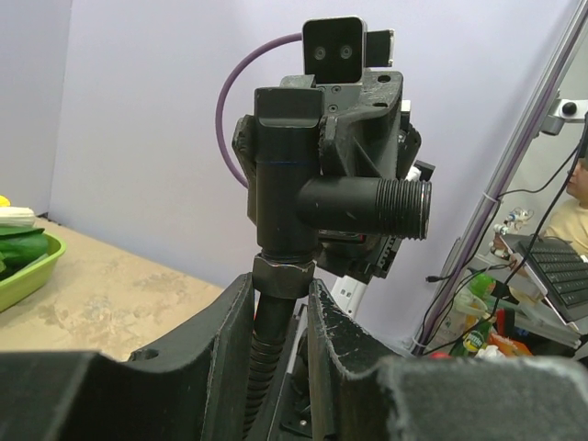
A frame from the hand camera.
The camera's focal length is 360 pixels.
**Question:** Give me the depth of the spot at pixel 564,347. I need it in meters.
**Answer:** approximately 1.260 meters

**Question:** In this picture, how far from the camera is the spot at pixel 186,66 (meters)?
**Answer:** approximately 0.813 meters

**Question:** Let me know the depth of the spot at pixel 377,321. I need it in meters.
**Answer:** approximately 0.903 meters

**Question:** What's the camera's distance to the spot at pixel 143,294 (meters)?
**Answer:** approximately 0.763 meters

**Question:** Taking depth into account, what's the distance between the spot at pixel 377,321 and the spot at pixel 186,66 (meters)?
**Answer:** approximately 0.761 meters

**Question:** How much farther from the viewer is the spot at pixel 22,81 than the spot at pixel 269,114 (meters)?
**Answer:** approximately 0.642 meters

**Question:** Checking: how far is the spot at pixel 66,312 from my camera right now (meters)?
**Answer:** approximately 0.637 meters

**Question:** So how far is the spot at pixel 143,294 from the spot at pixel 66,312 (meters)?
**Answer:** approximately 0.152 meters

